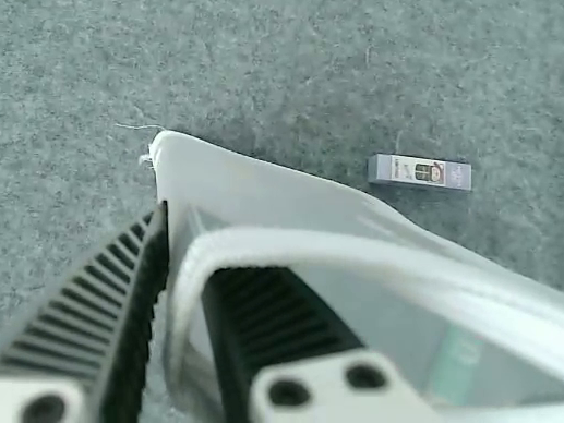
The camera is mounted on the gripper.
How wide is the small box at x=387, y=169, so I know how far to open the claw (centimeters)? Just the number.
1.7
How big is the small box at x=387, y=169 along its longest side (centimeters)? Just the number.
6.8
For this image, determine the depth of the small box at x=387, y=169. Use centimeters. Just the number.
32.3
